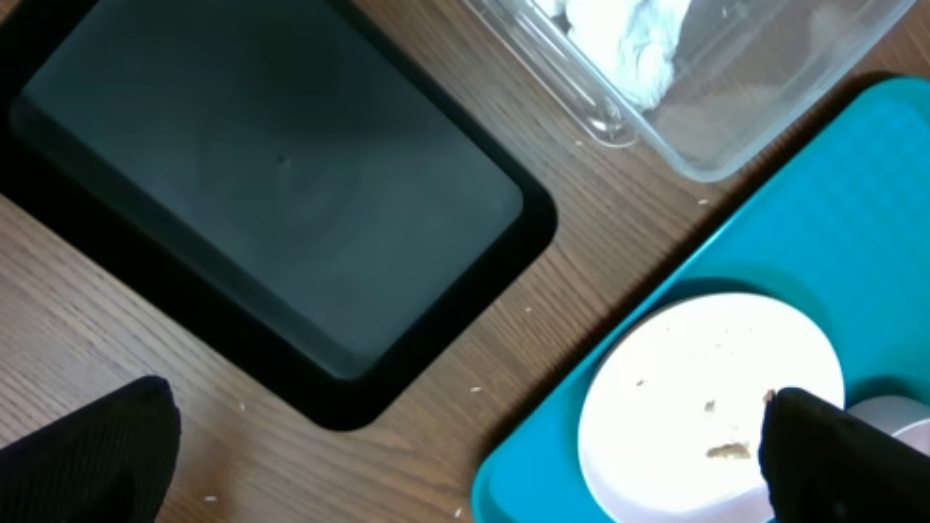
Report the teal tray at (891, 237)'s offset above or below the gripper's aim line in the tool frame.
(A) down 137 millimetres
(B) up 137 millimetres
A
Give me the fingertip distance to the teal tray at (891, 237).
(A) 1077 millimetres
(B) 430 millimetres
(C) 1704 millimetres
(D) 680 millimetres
B
